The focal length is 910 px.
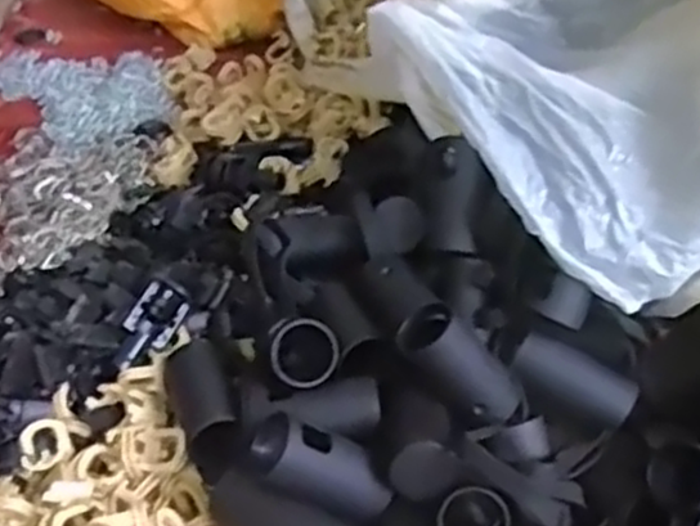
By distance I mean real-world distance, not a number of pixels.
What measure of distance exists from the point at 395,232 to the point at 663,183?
13.8cm

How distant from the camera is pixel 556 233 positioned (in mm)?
411

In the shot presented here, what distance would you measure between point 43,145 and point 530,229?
38.1 cm

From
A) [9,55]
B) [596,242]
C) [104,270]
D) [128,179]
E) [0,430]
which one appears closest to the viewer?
[596,242]

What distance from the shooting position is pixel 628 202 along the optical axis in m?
0.408

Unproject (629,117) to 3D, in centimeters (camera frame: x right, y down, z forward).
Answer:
(13.0, -6.8, 41.8)

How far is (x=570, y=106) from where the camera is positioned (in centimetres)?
41.9

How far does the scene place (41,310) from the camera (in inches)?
20.23

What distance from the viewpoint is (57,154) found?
639 mm

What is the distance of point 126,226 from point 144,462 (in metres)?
0.169

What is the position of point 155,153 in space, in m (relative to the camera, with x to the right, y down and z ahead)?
(-0.134, -0.075, 0.638)

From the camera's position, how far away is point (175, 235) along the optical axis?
54.3 cm

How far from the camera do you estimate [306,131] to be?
629mm

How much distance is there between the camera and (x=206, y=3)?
0.700 m

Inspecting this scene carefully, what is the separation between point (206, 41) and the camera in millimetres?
705

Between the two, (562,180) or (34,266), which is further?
(34,266)

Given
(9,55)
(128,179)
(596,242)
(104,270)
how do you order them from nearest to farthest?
(596,242) → (104,270) → (128,179) → (9,55)

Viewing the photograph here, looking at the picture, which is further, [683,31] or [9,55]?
[9,55]

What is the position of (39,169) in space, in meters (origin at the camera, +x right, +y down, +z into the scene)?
(-0.210, -0.064, 0.631)

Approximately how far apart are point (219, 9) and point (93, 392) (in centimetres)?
35.3

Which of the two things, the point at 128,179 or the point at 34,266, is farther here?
the point at 128,179

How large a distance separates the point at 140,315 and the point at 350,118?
0.682ft

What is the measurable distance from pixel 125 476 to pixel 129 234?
0.166 meters
